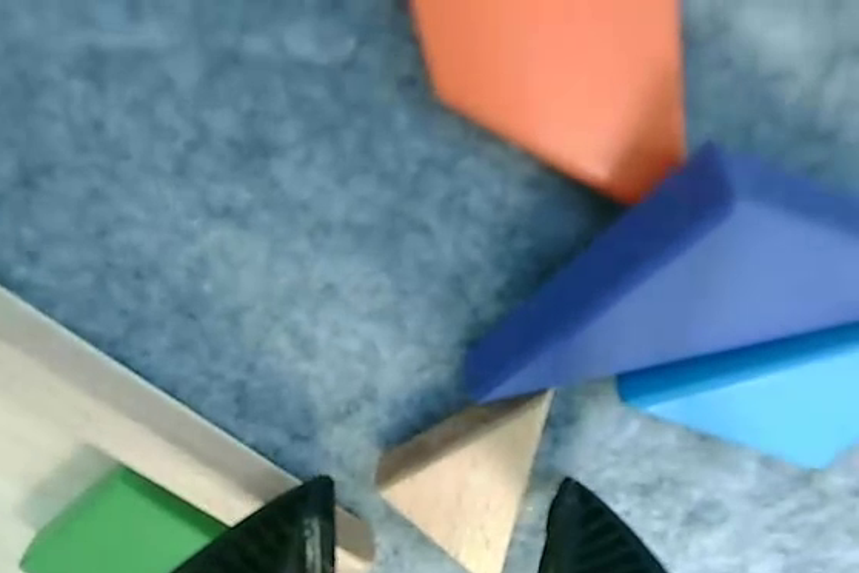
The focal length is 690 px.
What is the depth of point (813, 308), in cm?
8.6
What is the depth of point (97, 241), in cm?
9.9
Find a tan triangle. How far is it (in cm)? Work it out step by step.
Location: (456, 478)
Edge pixels: (388, 451), (524, 491)
Span in the image = √((524 - 388)² + (491 - 451)²) = 142 px
Physical span ≈ 2.4 cm
Distance = focal length × physical span / span in the image = 690 × 2.4 / 142 = 11.7 cm
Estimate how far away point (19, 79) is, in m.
0.085
